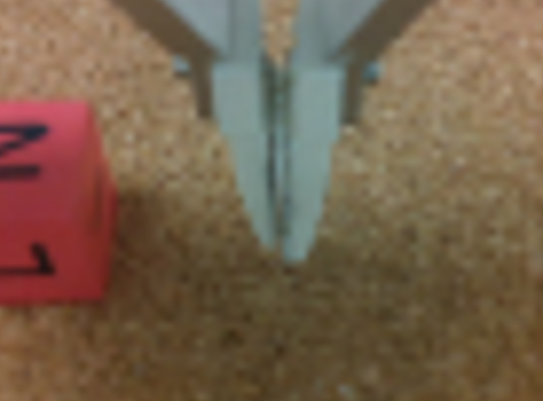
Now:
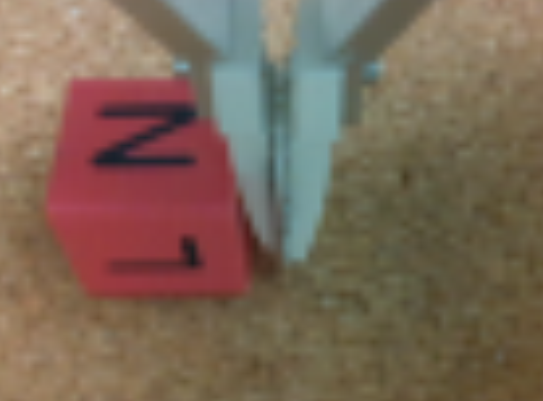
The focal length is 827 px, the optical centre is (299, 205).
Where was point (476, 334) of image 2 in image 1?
[125, 348]
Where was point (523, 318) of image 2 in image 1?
[174, 336]
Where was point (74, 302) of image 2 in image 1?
out of view
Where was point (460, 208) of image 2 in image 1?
[151, 234]
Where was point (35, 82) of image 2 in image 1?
out of view
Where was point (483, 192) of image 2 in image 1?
[177, 221]
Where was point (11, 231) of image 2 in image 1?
out of view
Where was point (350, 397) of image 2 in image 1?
out of view
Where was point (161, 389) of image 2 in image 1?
out of view
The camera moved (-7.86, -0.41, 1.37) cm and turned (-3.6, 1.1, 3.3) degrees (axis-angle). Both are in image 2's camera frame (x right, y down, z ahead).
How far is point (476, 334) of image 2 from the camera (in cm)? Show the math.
Match in image 1: (125, 348)
Lens distortion: small
Corrected for the turn = (125, 348) rotated by (3.6, -1.1, -3.3) degrees = (117, 306)
Parallax in x = 117 - 476 = -359 px
Pixels from centre = 117 - 299 = -182 px
Depth = (focal length * move right - pixels from centre * move ahead) / parallax = (827 * (-7.86) - (-182) * 1.37) / (-359) = (-6500.22 - (-249.34)) / (-359) = -6250.88 / (-359) = 17.4 cm
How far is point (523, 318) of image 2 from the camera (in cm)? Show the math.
Match in image 1: (174, 336)
Lens distortion: small
Corrected for the turn = (174, 336) rotated by (3.6, -1.1, -3.3) degrees = (165, 291)
Parallax in x = 165 - 523 = -358 px
Pixels from centre = 165 - 299 = -134 px
Depth = (focal length * move right - pixels from centre * move ahead) / parallax = (827 * (-7.86) - (-134) * 1.37) / (-358) = (-6500.22 - (-183.58)) / (-358) = -6316.64 / (-358) = 17.6 cm
